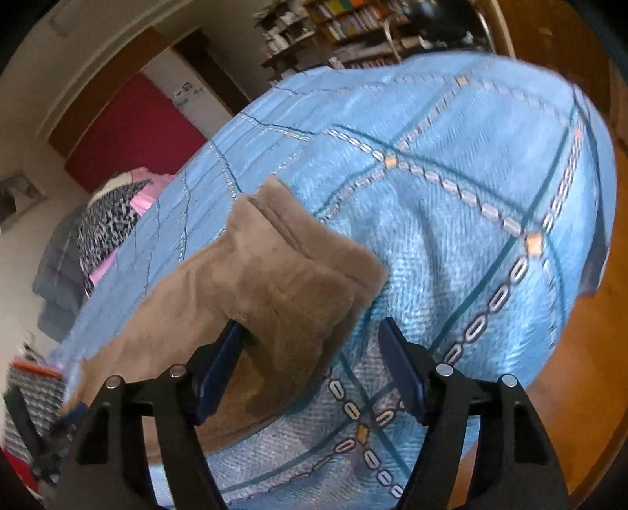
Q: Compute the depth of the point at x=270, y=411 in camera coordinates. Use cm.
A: Close to 10.7 centimetres.
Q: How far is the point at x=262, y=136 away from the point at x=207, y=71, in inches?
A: Straight line: 227.9 inches.
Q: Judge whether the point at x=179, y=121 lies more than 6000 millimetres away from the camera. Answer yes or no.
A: no
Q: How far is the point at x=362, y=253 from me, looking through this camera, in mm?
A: Estimated at 118 millimetres.
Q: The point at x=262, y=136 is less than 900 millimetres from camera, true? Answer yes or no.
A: yes
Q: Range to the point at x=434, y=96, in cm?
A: About 16.5 centimetres.
